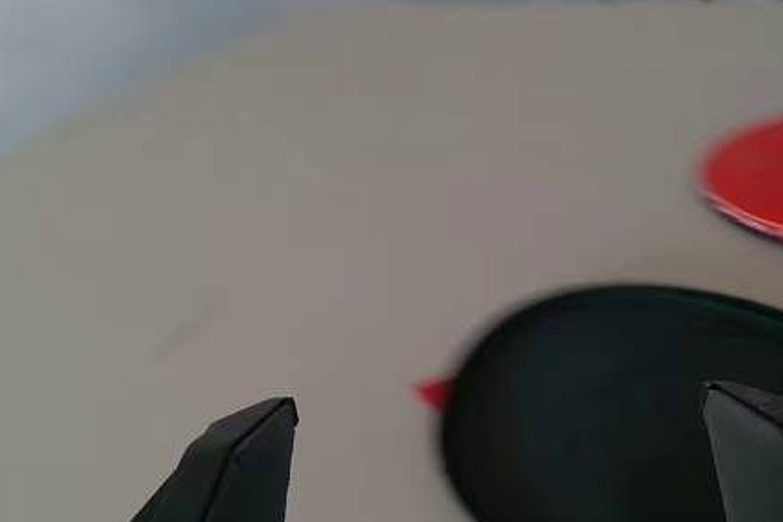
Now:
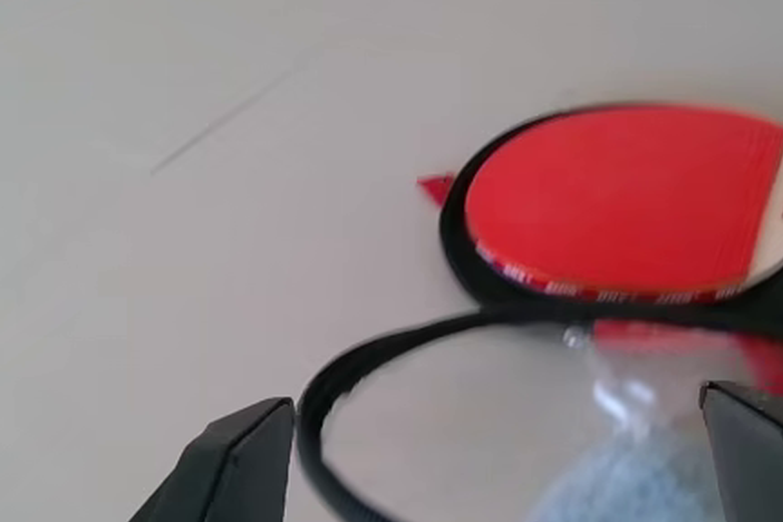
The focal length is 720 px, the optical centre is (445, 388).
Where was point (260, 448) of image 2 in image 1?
on the gripper
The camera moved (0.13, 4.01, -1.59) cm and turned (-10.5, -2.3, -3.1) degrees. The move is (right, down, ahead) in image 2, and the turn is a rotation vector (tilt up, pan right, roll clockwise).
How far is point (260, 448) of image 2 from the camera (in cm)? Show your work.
Same point in image 1: it moves with the camera, so can't triangulate
Estimated depth ≈ 10.6 cm
